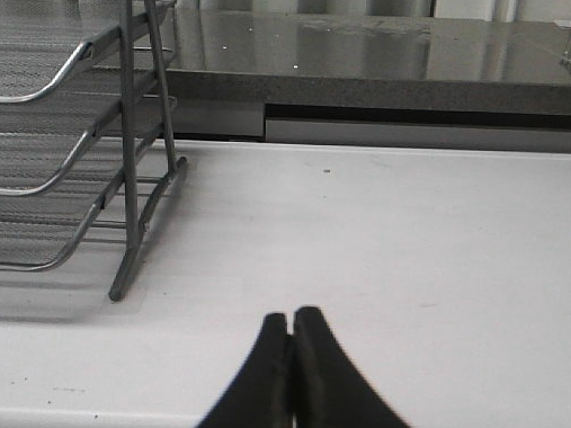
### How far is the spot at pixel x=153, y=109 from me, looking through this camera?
579 millimeters

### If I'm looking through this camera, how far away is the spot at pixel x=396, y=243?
510 millimeters

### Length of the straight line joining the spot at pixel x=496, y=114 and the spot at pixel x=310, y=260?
377 millimeters

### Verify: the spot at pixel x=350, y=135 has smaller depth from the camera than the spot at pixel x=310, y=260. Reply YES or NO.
NO

